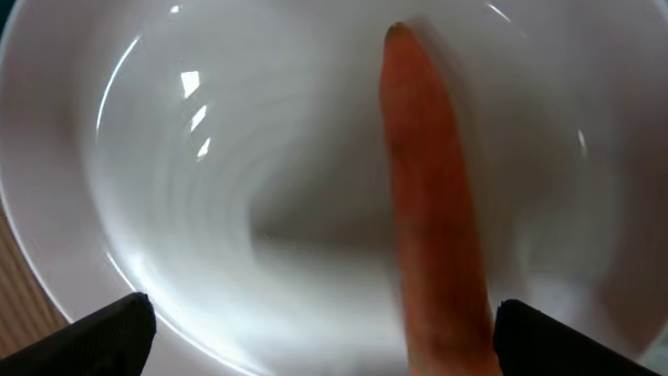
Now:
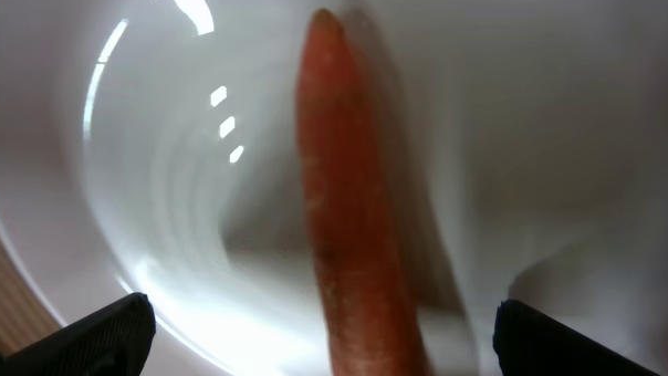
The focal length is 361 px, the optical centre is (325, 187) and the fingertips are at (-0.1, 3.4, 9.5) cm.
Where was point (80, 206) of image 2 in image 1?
[83, 192]
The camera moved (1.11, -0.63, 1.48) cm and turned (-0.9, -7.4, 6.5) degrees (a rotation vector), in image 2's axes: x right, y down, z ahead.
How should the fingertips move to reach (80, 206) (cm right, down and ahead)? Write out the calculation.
In image 1: (83, 192)
Lens distortion: small
With the camera's turn undone = (83, 192) rotated by (0.9, 7.4, -6.5) degrees = (147, 209)
Parallax in x = 147 - 80 = 67 px
Pixels from centre = 147 - 325 = -178 px
Depth = (focal length · move right - pixels from centre · move ahead) / parallax = (361 · 1.11 - (-178) · 1.48) / 67 = (400.71 - (-263.44)) / 67 = 664.15 / 67 = 9.9 cm
Right of the camera = (x - centre x) · depth / focal length = (80 - 325) · 9.9 / 361 = -6.7 cm
Down from the camera = (y - centre y) · depth / focal length = (206 - 187) · 9.9 / 361 = 0.5 cm
Offset = (right, down, depth) - fingertips = (-6.7, 0.5, 9.9) - (-0.1, 3.4, 9.5) = (-6.6, -2.9, 0.4) cm
Between the fingers? no
